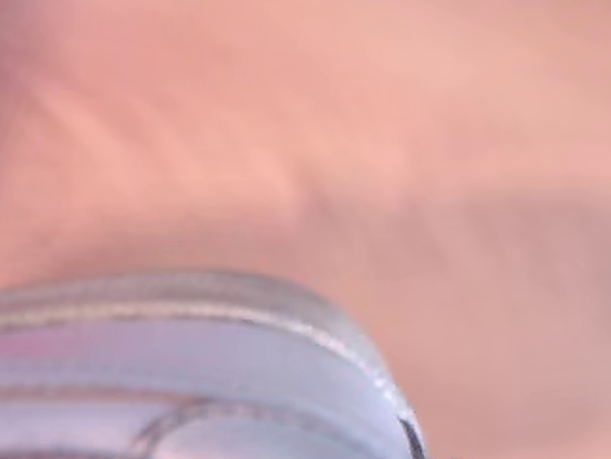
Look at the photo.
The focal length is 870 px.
> Distance between the spot at pixel (x=359, y=169) and the spot at pixel (x=327, y=48) please
Options: 0.4 inches | 0.6 inches | 1.8 inches | 1.1 inches
1.8 inches
> is the camera less than 5 inches away from the spot at pixel (x=409, y=75)
Options: Yes | No
No
> The spot at pixel (x=497, y=339) is how far from the camera?
Options: 12.3 inches | 43.8 inches | 6.5 inches | 23.2 inches
12.3 inches
> What's the camera depth reading for the spot at pixel (x=451, y=429)?
Options: 12.3 inches | 21.6 inches | 37.9 inches
12.3 inches
> What depth does the camera see the spot at pixel (x=472, y=297) at?
Options: 1.8 inches | 3.4 inches | 12.4 inches | 6.5 inches
12.4 inches
> How far into the scene is the spot at pixel (x=359, y=169), counting from the camera?
Options: 26.4 inches | 12.7 inches | 55.2 inches | 6.1 inches
12.7 inches
